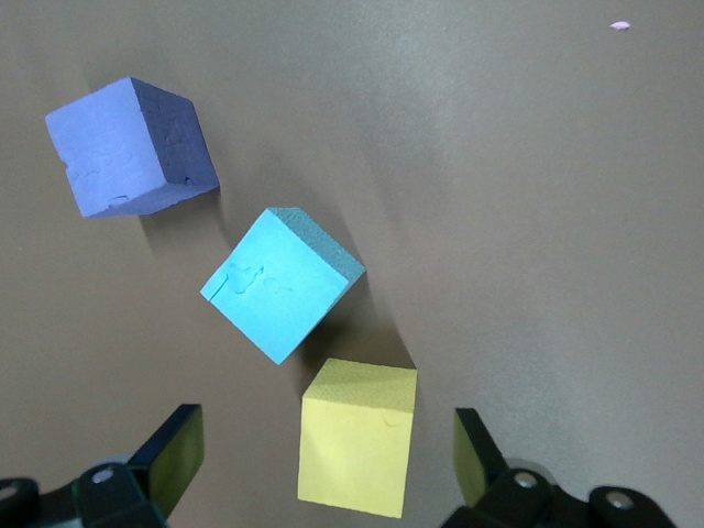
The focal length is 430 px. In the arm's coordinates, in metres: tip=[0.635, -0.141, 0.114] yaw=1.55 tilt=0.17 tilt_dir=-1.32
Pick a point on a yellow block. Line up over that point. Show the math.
Yellow block: at (358, 404)
Going straight down, the gripper lands at: (369, 338)
Error right in the picture ≈ 0.001 m
Error up in the picture ≈ -0.019 m
Picture right, in the arm's axes = (cos(yaw), sin(yaw)) = (cos(1.55), sin(1.55)) = (0.021, 1.000)
Picture up, in the arm's axes = (-sin(yaw), cos(yaw)) = (-1.000, 0.021)
Move = error right × picture right + error up × picture up = 0.001 × (0.021, 1.000) + (-0.019) × (-1.000, 0.021) = (0.019, 0.001) m
Target = tip + move = (0.635, -0.141) + (0.019, 0.001) = (0.654, -0.140) m
Length of the move = √(0.019² + 0.001²) = 0.019 m
Lined up before the move (within 0.02 m)? 0.019 < 0.02, so yes
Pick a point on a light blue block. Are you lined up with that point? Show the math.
Light blue block: at (287, 274)
Going straight down, the gripper lands at: (369, 338)
Error right in the picture ≈ -0.034 m
Error up in the picture ≈ 0.051 m
Picture right, in the arm's axes = (cos(yaw), sin(yaw)) = (cos(1.55), sin(1.55)) = (0.021, 1.000)
Picture up, in the arm's axes = (-sin(yaw), cos(yaw)) = (-1.000, 0.021)
Move = error right × picture right + error up × picture up = -0.034 × (0.021, 1.000) + 0.051 × (-1.000, 0.021) = (-0.052, -0.033) m
Target = tip + move = (0.635, -0.141) + (-0.052, -0.033) = (0.583, -0.174) m
Length of the move = √((-0.052)² + (-0.033)²) = 0.062 m
Lined up (within 0.02 m)? 0.062 ≥ 0.02, so no
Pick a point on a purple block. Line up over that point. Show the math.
Purple block: at (128, 140)
Going straight down, the gripper lands at: (369, 338)
Error right in the picture ≈ -0.121 m
Error up in the picture ≈ 0.124 m
Picture right, in the arm's axes = (cos(yaw), sin(yaw)) = (cos(1.55), sin(1.55)) = (0.021, 1.000)
Picture up, in the arm's axes = (-sin(yaw), cos(yaw)) = (-1.000, 0.021)
Move = error right × picture right + error up × picture up = -0.121 × (0.021, 1.000) + 0.124 × (-1.000, 0.021) = (-0.127, -0.118) m
Target = tip + move = (0.635, -0.141) + (-0.127, -0.118) = (0.508, -0.259) m
Length of the move = √((-0.127)² + (-0.118)²) = 0.173 m
Lined up before the move (within 0.02 m)? 0.173 ≥ 0.02, so no
